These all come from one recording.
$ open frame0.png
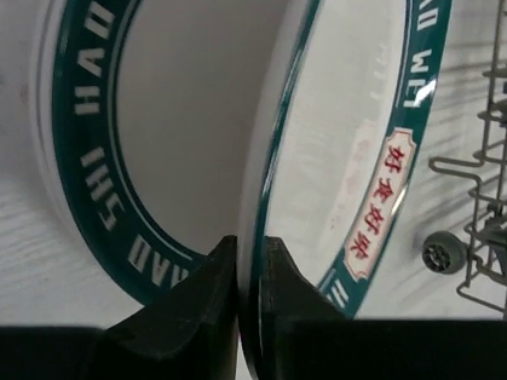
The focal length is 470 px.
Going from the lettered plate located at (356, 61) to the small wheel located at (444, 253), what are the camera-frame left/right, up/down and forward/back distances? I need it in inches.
right: 3.9, down: 4.3, forward: 6.1

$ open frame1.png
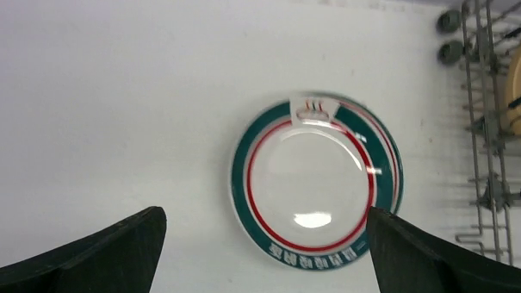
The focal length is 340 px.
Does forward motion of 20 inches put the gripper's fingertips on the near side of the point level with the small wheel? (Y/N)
N

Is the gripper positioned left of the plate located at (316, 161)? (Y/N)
Y

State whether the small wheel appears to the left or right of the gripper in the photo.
right

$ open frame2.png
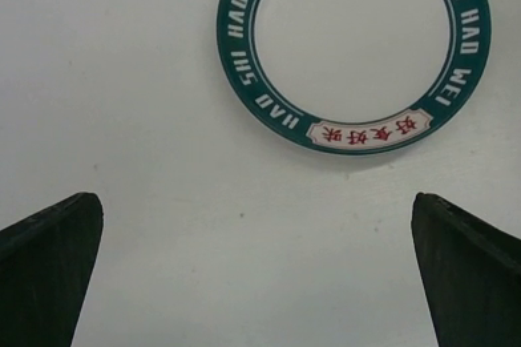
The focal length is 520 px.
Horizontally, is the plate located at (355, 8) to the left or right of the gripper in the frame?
right

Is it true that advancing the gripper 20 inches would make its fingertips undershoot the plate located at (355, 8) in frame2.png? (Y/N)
N

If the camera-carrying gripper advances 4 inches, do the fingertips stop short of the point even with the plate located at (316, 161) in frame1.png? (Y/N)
Y

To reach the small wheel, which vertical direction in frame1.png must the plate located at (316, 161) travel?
up

